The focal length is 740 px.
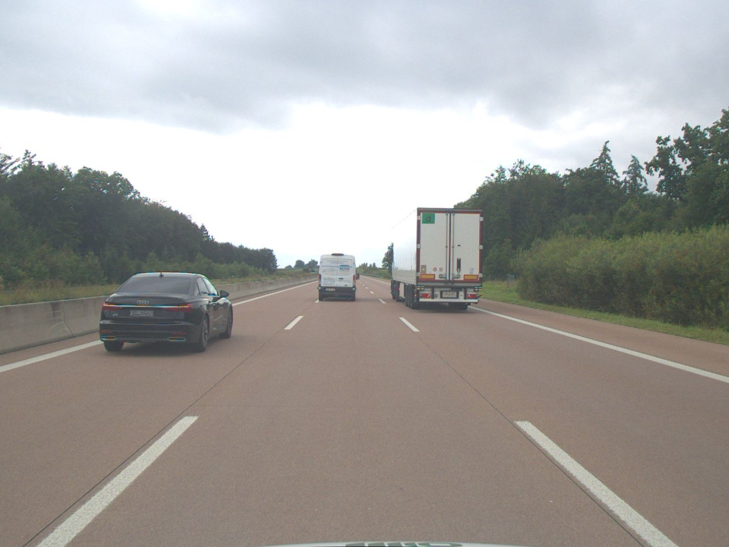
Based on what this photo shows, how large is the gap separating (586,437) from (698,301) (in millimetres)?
22682

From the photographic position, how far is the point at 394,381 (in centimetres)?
1046

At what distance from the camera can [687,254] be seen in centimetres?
2704

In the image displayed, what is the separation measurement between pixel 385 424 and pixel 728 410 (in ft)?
13.2

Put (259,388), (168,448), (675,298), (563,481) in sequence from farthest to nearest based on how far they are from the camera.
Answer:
(675,298) > (259,388) > (168,448) > (563,481)

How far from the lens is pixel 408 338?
17.4 meters

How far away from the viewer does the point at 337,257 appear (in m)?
37.1

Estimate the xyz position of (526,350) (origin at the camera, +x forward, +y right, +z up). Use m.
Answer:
(14.84, 3.27, -1.48)

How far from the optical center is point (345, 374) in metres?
11.2

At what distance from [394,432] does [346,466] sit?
1459 mm

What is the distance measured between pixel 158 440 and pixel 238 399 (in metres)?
2.31

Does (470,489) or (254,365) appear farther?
(254,365)

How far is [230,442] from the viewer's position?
6613 millimetres

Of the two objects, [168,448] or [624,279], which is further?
[624,279]

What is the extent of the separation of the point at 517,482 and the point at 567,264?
123 feet

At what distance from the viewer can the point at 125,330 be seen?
1063 cm

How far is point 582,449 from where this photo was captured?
6533 millimetres

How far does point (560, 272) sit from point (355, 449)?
38130 mm

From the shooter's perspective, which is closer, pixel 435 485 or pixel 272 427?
pixel 435 485

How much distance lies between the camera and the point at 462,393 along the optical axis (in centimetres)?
948

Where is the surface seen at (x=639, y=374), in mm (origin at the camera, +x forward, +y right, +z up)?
(11492, 4304, -1498)

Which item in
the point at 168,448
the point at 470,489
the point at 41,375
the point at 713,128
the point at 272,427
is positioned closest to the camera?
the point at 470,489

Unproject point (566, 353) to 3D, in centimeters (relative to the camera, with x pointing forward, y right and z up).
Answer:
(1431, 393, -149)
